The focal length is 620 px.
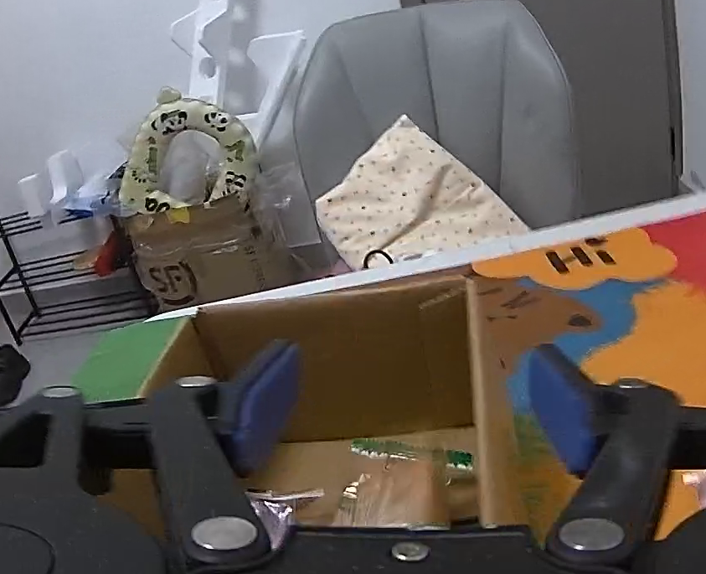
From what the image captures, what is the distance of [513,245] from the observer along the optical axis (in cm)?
53.6

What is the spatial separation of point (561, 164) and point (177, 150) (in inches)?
44.19

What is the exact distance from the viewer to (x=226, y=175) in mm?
1669

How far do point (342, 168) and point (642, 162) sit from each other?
4.495 feet

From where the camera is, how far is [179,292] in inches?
73.28

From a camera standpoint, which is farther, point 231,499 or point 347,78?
point 347,78

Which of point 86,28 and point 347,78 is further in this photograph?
point 86,28

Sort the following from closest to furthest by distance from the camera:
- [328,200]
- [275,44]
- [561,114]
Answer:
1. [561,114]
2. [328,200]
3. [275,44]

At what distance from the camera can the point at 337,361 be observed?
0.335 metres

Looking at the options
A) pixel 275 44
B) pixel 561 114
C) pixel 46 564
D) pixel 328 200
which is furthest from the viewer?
pixel 275 44

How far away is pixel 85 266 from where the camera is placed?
6.777 feet

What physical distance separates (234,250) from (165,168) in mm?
306

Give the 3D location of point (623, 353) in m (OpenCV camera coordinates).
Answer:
(0.172, 0.046, 0.376)

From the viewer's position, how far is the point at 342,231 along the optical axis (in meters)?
1.000

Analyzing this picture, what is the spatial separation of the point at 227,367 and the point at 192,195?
147.4cm

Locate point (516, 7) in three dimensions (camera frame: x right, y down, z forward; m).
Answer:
(0.275, -0.474, 0.966)

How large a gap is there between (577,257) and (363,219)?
547mm

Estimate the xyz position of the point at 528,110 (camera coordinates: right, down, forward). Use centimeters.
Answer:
(28.2, -28.3, 95.6)

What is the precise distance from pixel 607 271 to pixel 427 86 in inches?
26.56

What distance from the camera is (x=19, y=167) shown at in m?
2.010

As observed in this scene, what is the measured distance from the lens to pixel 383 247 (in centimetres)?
99.7

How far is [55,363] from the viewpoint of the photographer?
6.492 feet
